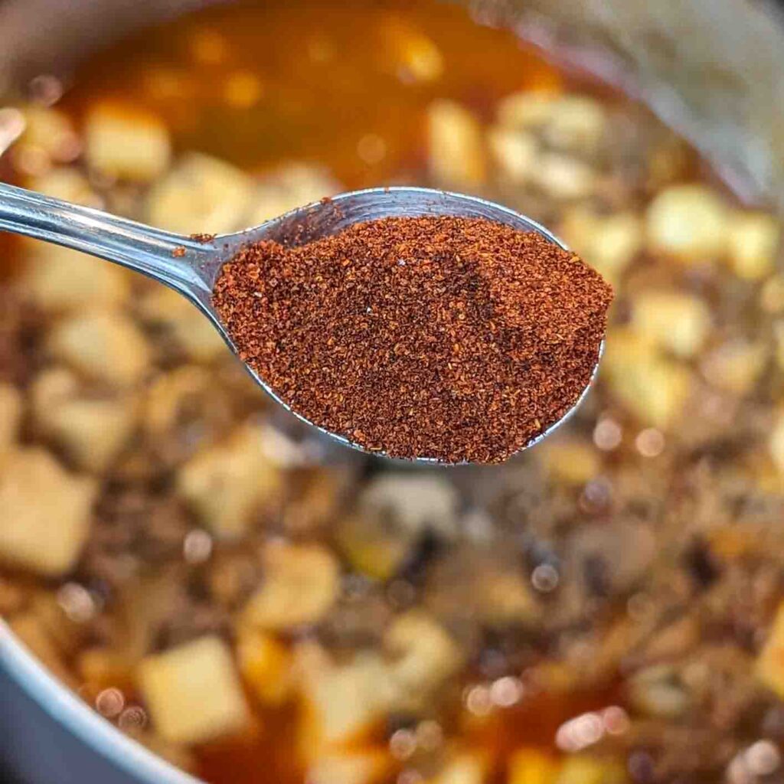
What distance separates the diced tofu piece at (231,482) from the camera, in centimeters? 23.1 centimeters
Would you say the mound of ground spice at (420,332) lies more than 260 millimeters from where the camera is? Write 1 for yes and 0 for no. 0
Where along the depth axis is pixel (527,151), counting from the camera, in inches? 10.2 inches
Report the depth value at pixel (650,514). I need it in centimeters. 24.0 centimeters
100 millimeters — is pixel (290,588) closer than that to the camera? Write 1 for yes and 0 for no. 0
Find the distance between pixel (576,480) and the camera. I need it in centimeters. 24.2 centimeters
